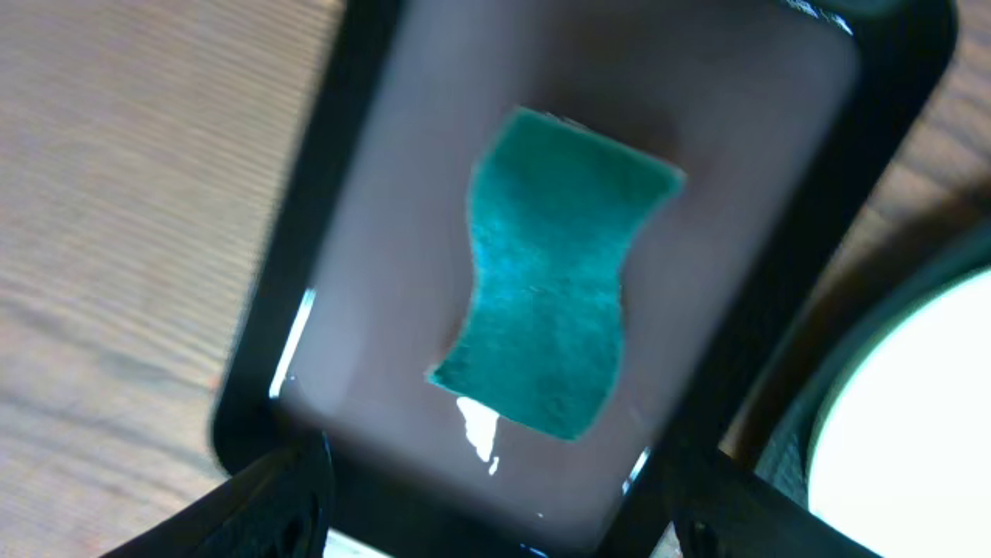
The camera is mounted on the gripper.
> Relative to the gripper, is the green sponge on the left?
no
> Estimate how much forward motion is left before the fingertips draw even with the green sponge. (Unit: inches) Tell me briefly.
4.0 inches more.
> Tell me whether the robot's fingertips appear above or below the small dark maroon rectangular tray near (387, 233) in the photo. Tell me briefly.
The robot's fingertips appear below the small dark maroon rectangular tray near (387, 233) in the photo.
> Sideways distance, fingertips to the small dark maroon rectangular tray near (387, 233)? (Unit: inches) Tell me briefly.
2.0 inches to the left, roughly.
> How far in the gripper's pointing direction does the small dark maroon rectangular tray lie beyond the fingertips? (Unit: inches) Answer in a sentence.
The small dark maroon rectangular tray is 5.6 inches ahead.
